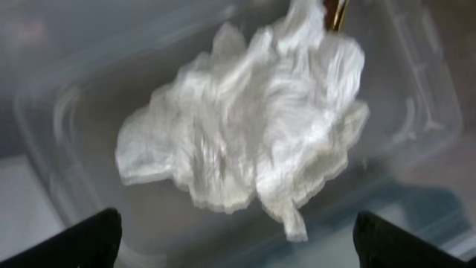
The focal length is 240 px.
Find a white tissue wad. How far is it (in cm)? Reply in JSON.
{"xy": [243, 131], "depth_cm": 15.8}
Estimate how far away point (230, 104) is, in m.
0.160
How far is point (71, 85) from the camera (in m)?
0.180
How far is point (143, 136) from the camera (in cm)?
17.6
